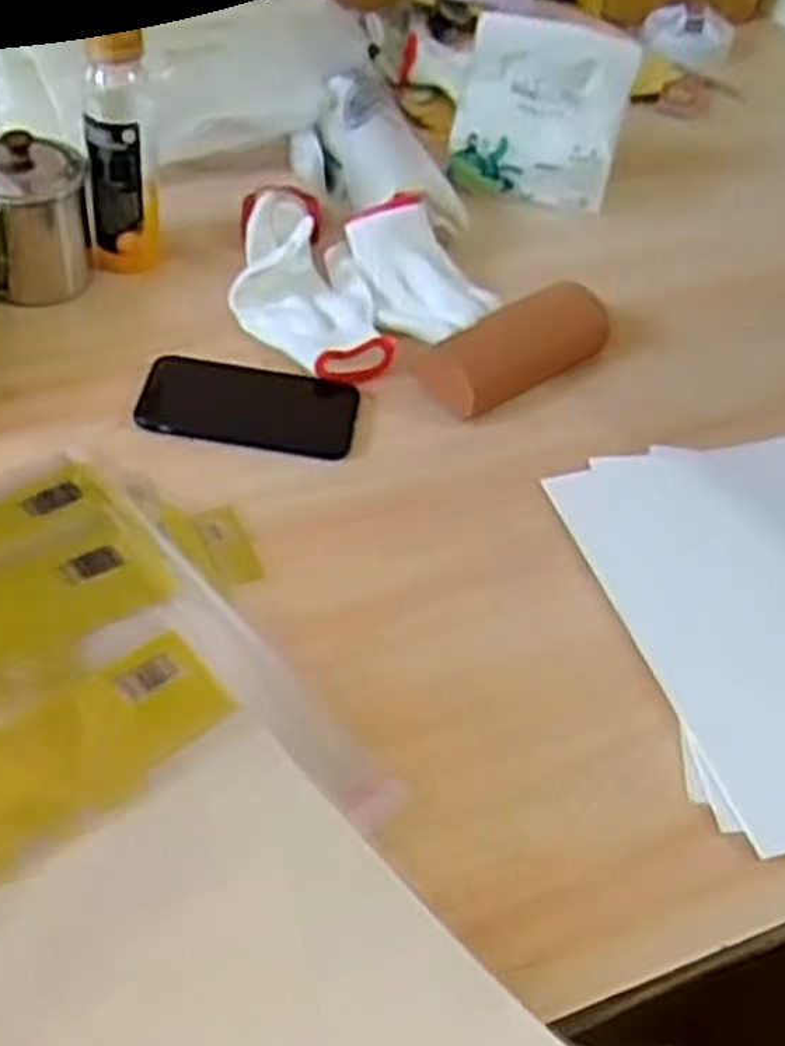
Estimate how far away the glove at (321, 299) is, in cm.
82.7
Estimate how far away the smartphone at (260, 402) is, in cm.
76.1
